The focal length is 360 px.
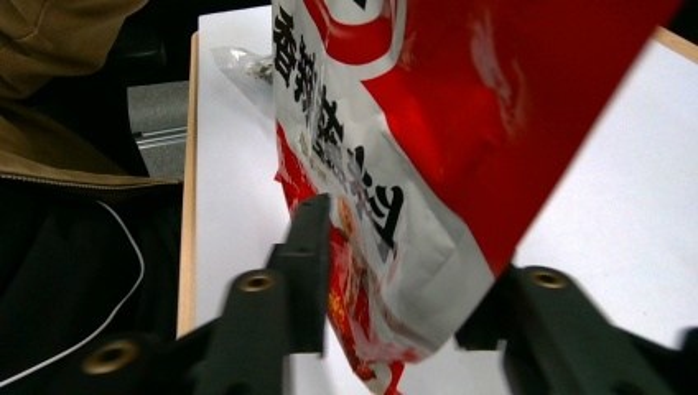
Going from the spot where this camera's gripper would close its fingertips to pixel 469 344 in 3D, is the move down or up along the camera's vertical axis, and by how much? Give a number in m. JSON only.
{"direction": "down", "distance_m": 0.026}

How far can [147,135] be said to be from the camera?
4.368 ft

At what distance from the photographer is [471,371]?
0.612ft

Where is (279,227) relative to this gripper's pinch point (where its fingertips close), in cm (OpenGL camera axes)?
(-5.7, -1.5, -13.7)

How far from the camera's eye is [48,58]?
29.3 centimetres

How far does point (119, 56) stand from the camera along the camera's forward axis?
1.248 ft

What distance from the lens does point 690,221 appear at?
24.4cm

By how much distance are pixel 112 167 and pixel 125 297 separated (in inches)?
9.90

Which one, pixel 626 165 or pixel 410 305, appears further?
pixel 626 165

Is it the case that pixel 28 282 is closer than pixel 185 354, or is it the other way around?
pixel 185 354

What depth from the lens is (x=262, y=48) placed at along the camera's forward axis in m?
0.41

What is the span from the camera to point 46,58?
29.3 cm

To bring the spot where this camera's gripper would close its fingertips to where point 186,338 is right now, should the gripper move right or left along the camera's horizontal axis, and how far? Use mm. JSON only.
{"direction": "left", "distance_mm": 37}

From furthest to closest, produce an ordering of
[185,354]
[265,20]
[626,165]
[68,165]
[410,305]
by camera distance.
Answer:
[265,20] → [68,165] → [626,165] → [410,305] → [185,354]

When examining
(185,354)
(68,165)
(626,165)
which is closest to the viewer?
(185,354)

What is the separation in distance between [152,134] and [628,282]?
1.47 m

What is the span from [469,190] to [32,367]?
0.799 feet

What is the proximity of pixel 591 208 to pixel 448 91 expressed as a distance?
24.9 cm

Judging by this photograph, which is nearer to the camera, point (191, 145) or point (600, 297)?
point (600, 297)

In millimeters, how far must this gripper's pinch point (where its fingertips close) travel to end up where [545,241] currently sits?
176

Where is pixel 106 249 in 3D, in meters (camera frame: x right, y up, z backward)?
(-0.185, -0.040, -0.272)

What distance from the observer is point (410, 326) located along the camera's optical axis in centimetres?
8.9

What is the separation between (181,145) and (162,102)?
0.983 feet

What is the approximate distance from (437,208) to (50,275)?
25.7cm

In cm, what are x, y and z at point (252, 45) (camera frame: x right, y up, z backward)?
(-11.1, 17.7, -41.5)

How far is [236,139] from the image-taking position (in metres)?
0.31

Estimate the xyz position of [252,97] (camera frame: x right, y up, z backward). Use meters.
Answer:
(-0.091, 0.095, -0.340)
